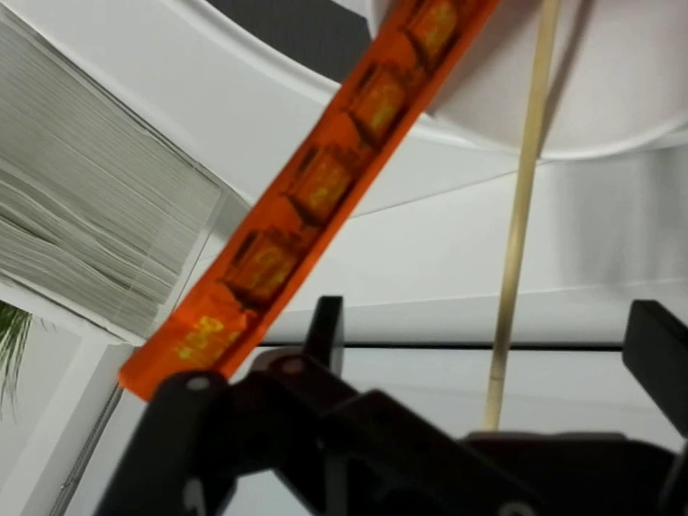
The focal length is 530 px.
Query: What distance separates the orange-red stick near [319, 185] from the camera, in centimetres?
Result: Roughly 13.8 cm.
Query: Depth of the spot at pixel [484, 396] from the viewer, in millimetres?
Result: Roughly 412 mm.
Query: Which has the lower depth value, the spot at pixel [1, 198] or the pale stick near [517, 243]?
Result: The pale stick near [517, 243].
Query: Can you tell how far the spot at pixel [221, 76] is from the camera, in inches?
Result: Roughly 15.5 in.
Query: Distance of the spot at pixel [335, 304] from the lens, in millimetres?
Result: Roughly 147 mm.
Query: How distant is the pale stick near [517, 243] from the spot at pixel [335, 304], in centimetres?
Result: Roughly 5.7 cm.
